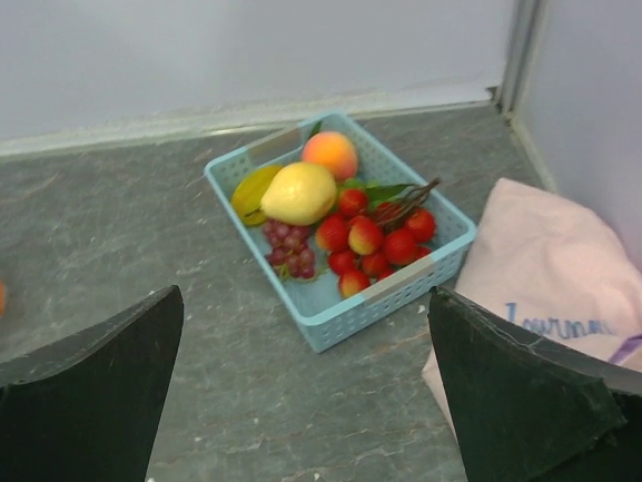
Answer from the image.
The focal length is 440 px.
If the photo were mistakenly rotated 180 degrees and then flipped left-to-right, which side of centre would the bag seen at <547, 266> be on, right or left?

Right

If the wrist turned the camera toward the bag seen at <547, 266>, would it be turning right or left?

Right

